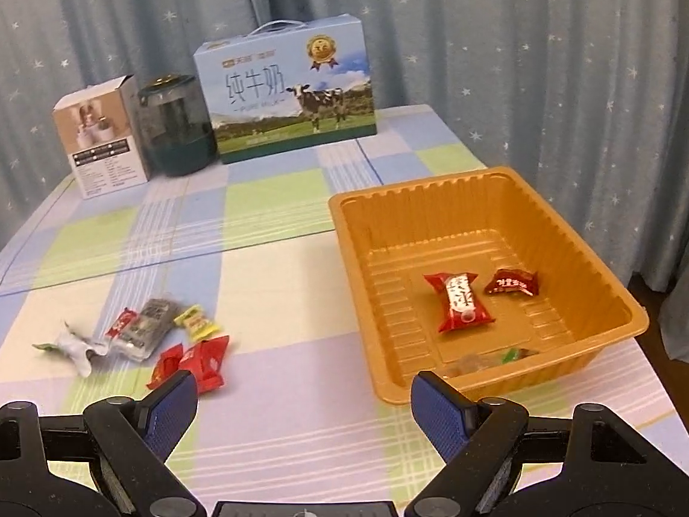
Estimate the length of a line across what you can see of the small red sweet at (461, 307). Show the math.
Actual span: about 4.9 cm
Edge pixels: (452, 273), (467, 328)
Span in the image = sqrt((467 - 452)^2 + (328 - 273)^2) = 57 px
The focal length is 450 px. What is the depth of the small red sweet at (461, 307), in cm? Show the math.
Depth = focal length * actual span / span in the image = 450 * 4.9 / 57 = 38.7 cm
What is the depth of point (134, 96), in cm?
73.9
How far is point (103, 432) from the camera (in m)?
0.08
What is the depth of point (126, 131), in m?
0.71
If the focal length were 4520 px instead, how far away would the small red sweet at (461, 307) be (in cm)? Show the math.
Depth = focal length * actual span / span in the image = 4520 * 4.9 / 57 = 388.6 cm
